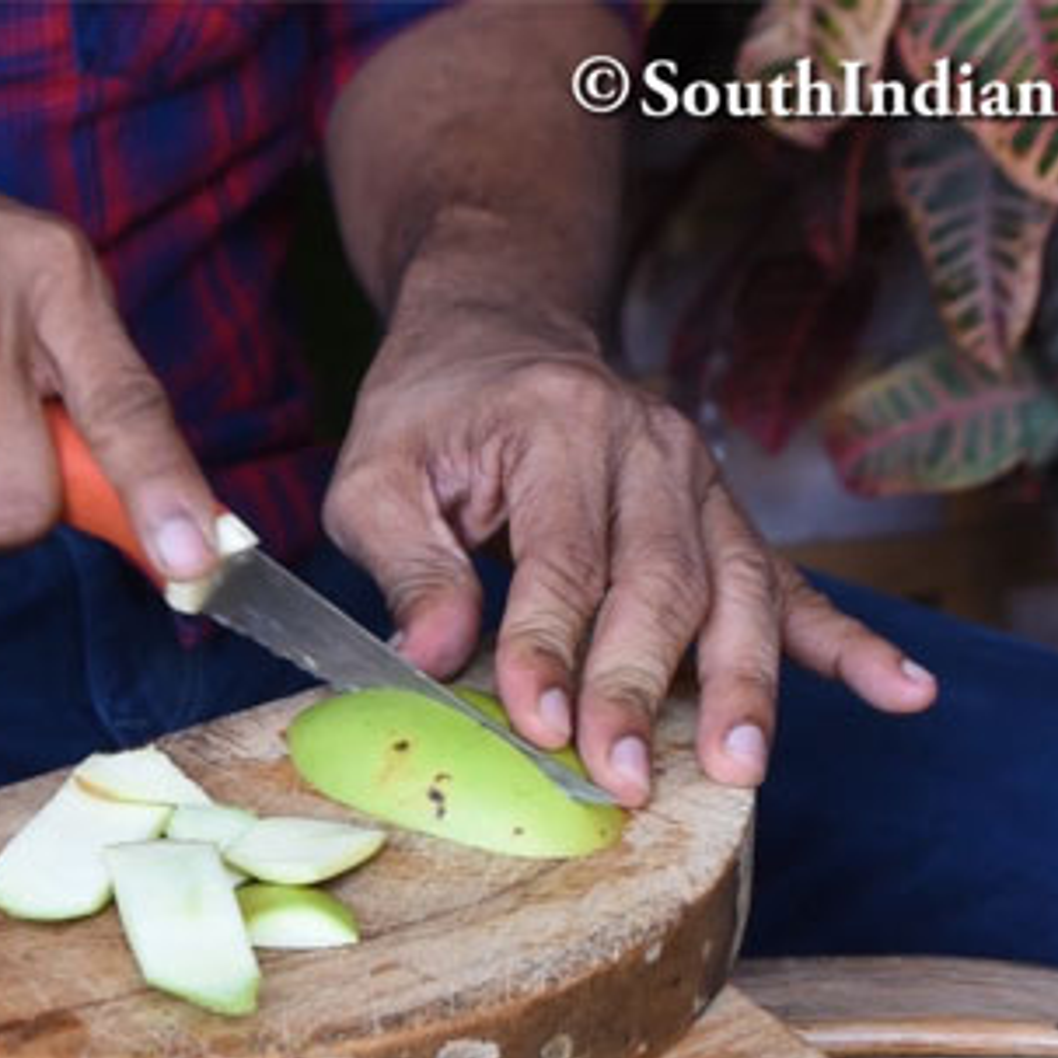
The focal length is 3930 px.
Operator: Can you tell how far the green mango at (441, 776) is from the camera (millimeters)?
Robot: 1017 millimeters
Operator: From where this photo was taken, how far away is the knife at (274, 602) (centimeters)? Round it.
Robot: 105 centimeters
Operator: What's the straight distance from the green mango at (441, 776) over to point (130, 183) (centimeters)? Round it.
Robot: 32 centimeters
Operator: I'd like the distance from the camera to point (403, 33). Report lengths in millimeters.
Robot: 1397 millimeters
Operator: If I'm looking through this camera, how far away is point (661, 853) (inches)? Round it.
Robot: 39 inches
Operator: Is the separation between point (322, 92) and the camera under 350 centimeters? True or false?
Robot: True
